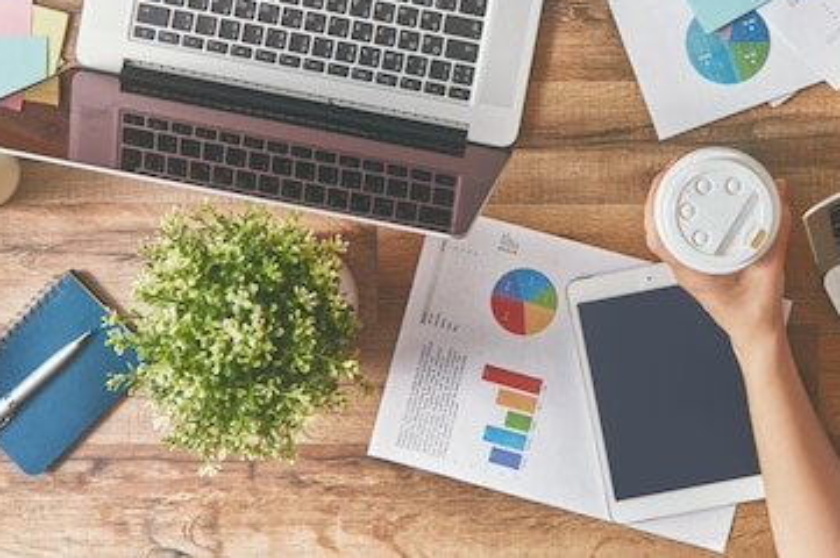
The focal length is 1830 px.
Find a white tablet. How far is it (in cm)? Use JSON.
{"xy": [661, 396], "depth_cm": 143.2}
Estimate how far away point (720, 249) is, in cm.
132.4
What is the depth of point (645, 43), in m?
1.434
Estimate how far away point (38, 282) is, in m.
1.459
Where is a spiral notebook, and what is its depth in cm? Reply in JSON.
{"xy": [57, 394], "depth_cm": 145.1}
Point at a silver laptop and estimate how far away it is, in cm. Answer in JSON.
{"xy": [303, 3], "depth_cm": 141.8}
